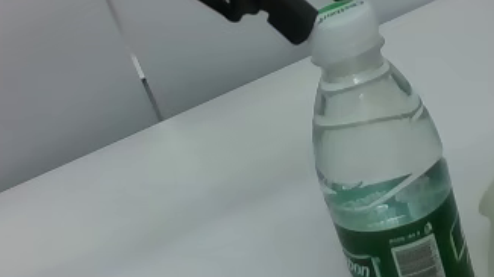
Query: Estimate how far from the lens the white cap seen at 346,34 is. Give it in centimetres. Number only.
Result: 38.5
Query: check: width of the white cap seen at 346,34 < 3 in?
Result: Yes
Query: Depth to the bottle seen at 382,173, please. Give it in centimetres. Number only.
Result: 40.5
